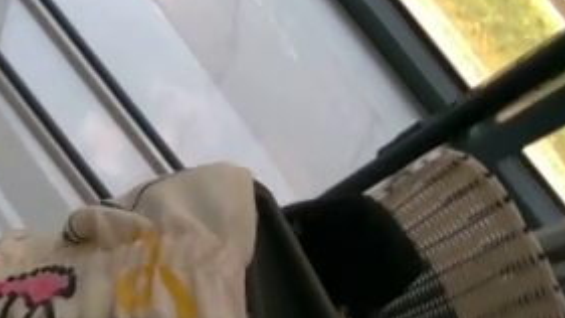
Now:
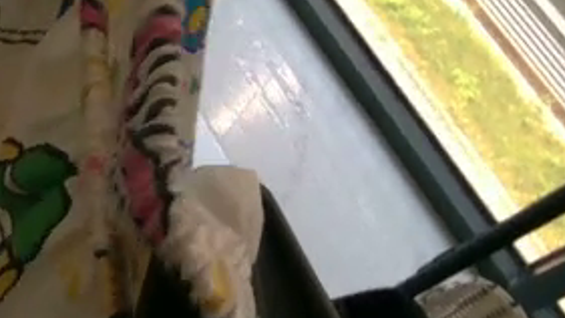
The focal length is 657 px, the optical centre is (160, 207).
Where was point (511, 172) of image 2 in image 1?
[453, 0]
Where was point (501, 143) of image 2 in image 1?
out of view
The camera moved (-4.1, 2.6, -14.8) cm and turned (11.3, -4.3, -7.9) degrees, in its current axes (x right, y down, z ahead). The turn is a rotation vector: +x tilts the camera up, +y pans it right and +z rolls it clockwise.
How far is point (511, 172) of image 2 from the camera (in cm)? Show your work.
Same point in image 1: (453, 0)
Lens distortion: small
With the camera's turn undone = (453, 0) rotated by (-11.3, 4.3, 7.9) degrees = (520, 175)
Shift in x = 520 − 511 = 9 px, too small to triangulate
Estimated depth ≈ 208.1 cm
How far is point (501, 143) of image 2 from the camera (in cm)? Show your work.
Same point in image 1: out of view, so can't triangulate
Estimated depth ≈ 209.4 cm
